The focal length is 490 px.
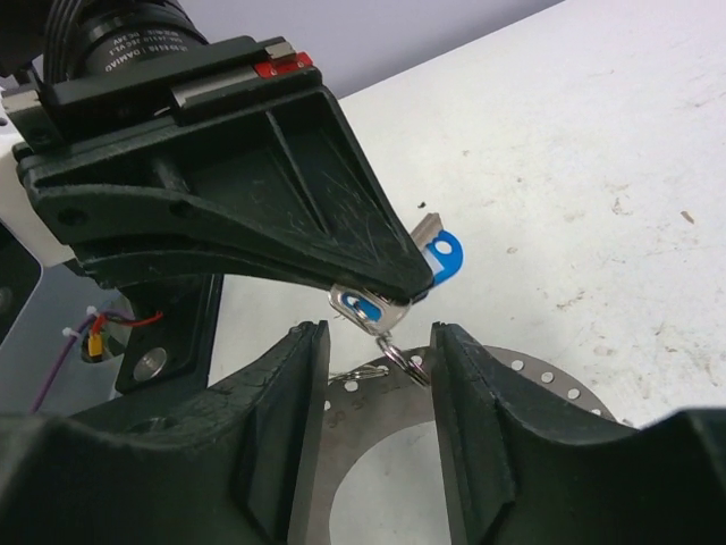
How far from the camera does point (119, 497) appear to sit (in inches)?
1.75

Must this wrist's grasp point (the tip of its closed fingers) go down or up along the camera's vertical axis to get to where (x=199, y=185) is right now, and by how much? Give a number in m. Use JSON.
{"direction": "up", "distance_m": 0.047}

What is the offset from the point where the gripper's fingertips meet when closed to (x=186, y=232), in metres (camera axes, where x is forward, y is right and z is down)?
(0.014, -0.062, -0.031)

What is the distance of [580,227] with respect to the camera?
0.33 m

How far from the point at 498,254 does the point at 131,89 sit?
0.25 m

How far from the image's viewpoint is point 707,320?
9.72 inches

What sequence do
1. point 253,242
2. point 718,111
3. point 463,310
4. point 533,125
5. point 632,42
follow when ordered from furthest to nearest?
point 632,42, point 533,125, point 718,111, point 463,310, point 253,242

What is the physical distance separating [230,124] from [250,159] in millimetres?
14

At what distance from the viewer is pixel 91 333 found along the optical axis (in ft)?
1.45

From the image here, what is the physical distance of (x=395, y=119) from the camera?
533 mm

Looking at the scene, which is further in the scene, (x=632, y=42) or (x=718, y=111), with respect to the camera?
(x=632, y=42)

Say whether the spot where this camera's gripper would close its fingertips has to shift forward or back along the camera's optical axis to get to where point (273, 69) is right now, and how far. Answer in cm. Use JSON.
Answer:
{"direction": "forward", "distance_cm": 2.2}

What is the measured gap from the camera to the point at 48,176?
0.485 ft

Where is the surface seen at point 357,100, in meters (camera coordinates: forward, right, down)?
(0.604, -0.005, -0.211)

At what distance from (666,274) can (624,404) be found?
89mm

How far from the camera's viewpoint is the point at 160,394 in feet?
1.24

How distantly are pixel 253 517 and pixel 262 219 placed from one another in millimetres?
105

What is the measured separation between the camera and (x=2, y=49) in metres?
0.23

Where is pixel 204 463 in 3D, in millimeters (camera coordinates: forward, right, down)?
(55, -17, 21)

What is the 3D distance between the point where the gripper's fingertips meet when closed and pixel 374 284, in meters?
0.02

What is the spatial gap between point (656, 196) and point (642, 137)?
0.228ft

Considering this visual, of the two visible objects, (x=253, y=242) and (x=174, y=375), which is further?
(x=174, y=375)

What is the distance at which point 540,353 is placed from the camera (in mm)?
275

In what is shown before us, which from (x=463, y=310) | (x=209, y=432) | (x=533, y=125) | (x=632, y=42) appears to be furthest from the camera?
(x=632, y=42)

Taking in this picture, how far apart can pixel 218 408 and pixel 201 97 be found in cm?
11.7

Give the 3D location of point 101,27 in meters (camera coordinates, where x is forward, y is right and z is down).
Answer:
(0.184, -0.096, -0.090)

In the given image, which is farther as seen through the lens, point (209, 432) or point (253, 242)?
point (253, 242)
